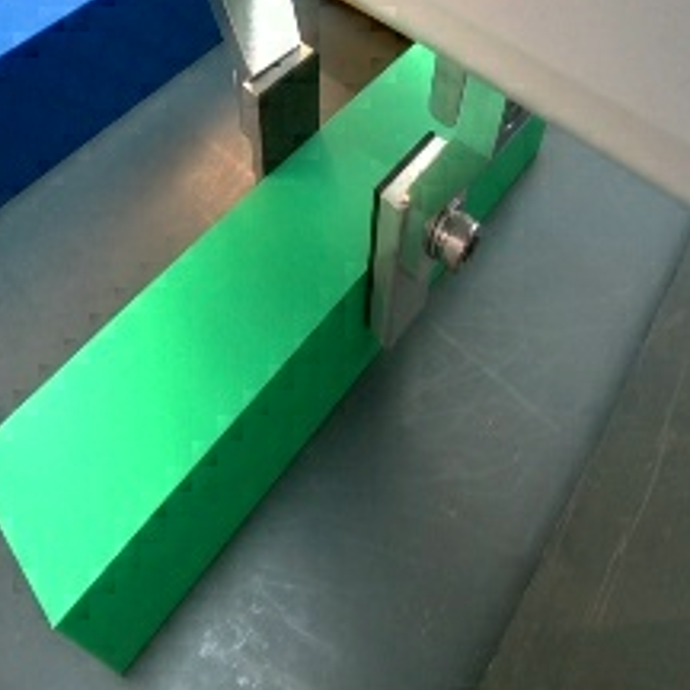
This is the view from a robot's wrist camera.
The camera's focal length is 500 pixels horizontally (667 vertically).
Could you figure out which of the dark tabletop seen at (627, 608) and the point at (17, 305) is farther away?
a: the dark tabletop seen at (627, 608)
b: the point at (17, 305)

b

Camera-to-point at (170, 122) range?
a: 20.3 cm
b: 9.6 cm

a

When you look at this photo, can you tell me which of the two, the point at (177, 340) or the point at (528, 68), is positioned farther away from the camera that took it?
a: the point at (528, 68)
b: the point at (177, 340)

b

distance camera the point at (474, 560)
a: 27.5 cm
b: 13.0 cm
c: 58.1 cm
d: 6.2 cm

b

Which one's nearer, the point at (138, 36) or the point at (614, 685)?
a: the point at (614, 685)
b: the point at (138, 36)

a

